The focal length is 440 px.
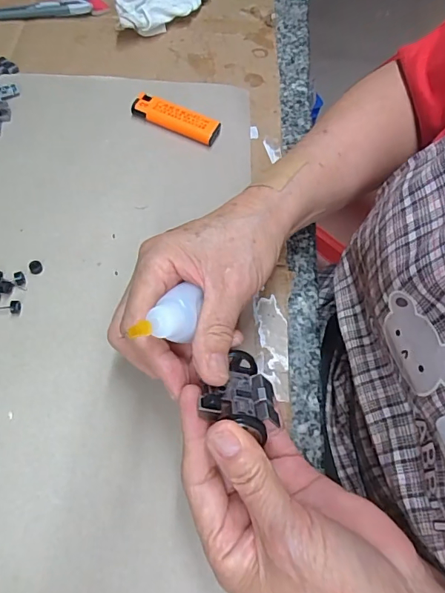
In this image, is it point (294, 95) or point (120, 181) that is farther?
point (294, 95)

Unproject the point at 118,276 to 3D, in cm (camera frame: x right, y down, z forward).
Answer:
(-7.8, -1.6, 32.0)

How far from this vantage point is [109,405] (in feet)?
0.901

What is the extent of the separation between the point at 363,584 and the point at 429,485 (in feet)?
0.195

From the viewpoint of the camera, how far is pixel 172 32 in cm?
44.0

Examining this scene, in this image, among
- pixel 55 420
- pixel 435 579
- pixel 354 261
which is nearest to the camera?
pixel 435 579

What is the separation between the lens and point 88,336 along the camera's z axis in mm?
297

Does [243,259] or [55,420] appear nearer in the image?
[243,259]

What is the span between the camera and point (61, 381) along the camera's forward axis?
0.280 m

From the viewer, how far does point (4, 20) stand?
0.431 m

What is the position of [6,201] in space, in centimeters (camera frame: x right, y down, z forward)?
(-17.7, -7.9, 34.0)

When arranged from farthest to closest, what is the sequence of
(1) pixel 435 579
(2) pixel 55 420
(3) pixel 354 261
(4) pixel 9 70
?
(4) pixel 9 70, (3) pixel 354 261, (2) pixel 55 420, (1) pixel 435 579

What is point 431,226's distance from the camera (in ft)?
0.736

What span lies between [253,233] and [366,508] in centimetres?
14.9

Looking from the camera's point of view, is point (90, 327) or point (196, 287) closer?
point (196, 287)

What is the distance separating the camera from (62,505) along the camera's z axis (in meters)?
0.252

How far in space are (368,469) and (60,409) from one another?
199mm

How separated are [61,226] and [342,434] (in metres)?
0.258

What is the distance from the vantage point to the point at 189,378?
0.800 feet

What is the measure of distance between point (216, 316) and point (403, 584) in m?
0.141

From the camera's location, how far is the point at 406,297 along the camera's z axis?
0.745 feet

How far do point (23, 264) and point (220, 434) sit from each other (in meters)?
0.199

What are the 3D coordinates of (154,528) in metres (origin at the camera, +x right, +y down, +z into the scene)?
(-0.039, 0.128, 0.254)
